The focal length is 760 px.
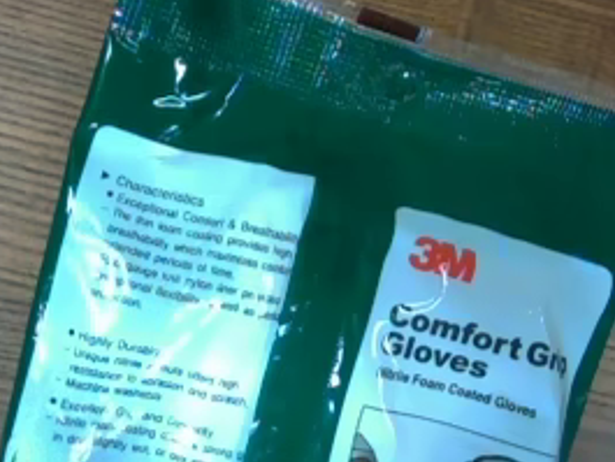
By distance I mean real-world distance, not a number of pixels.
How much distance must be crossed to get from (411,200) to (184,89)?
0.058m

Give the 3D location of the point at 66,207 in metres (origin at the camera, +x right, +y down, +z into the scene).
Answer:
(-0.053, -0.005, 0.162)

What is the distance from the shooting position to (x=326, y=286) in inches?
6.77

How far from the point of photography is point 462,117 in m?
0.184

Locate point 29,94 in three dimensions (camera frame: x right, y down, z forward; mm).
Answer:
(-65, -32, 170)

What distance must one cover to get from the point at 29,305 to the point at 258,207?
0.191 feet

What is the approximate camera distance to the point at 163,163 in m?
0.166

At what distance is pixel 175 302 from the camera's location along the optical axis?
16.5 centimetres

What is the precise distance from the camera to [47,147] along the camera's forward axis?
172mm

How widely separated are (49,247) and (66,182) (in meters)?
0.015

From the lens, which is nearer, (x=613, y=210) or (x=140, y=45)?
(x=140, y=45)

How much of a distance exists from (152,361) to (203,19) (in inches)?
3.03

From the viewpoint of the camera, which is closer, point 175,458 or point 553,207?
point 175,458

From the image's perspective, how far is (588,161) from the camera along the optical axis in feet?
0.629

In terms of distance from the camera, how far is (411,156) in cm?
17.9

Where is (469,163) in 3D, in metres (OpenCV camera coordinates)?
(0.038, -0.016, 0.183)

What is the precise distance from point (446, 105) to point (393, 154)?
0.019 meters

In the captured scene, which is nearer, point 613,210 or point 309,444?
point 309,444

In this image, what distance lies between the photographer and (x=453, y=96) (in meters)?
0.184

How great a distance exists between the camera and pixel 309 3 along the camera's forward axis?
0.567 ft
